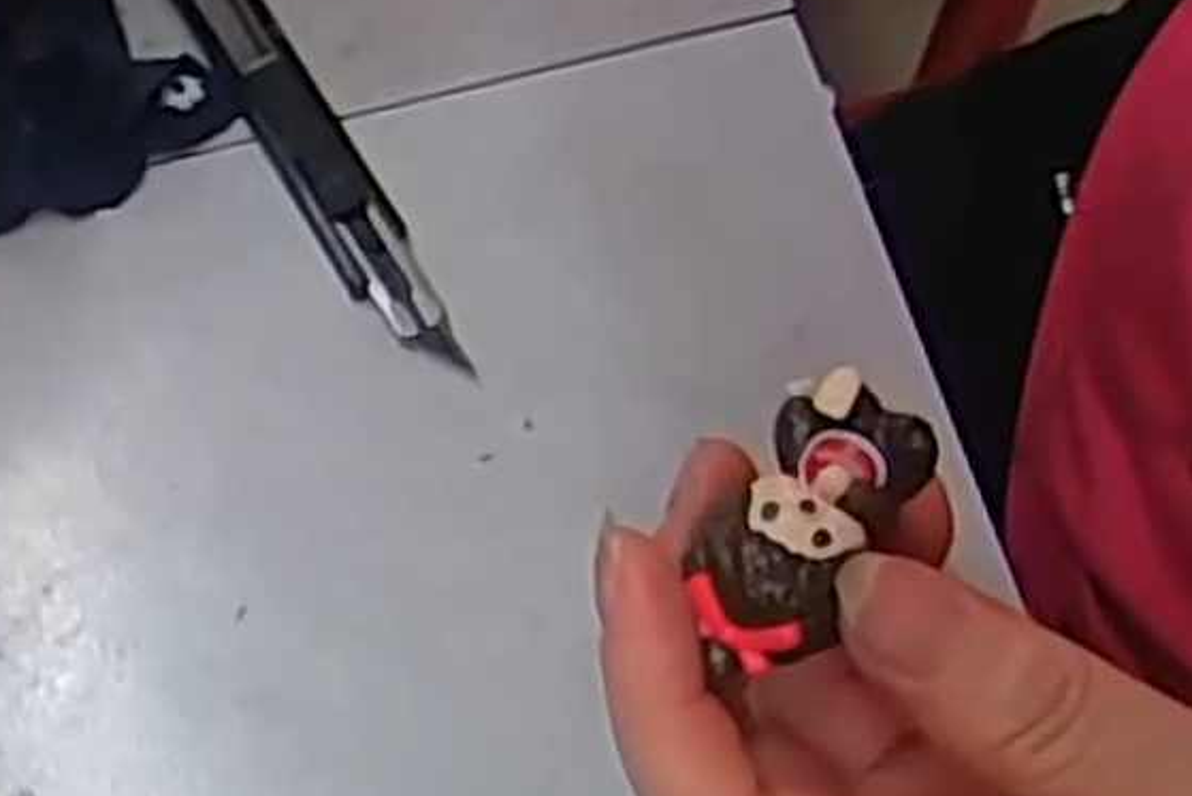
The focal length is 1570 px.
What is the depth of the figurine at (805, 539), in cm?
21.7
